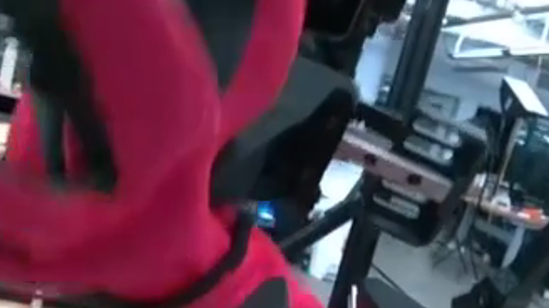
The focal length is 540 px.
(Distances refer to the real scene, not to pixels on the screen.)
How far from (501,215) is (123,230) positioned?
5.426 m

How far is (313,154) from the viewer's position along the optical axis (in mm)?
214

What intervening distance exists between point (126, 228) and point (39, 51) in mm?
48

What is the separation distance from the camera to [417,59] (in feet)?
2.470

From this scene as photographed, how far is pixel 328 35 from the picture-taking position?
0.774 ft

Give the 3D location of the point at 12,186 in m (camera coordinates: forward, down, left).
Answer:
(0.114, 0.007, 0.055)

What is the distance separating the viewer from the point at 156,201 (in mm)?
135

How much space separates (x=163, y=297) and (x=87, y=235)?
3.8 cm

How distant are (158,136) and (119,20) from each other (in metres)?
0.026

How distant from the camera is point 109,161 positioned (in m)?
0.123

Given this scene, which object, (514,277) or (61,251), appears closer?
(61,251)

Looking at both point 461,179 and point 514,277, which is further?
point 514,277

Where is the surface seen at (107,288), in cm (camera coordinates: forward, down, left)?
(15.1, 3.8, 4.7)

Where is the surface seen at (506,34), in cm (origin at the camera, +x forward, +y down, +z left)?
(530.7, -113.2, -221.6)

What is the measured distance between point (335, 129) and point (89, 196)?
11.1cm

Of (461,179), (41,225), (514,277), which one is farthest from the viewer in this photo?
(514,277)

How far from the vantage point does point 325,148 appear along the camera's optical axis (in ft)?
0.699

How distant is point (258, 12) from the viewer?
0.143m

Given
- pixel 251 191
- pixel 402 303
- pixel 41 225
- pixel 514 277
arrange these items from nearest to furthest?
pixel 402 303 < pixel 41 225 < pixel 251 191 < pixel 514 277

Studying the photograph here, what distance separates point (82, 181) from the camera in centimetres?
12.5

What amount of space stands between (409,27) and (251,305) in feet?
2.370

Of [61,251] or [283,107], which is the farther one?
[283,107]

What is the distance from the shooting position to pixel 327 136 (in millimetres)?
211
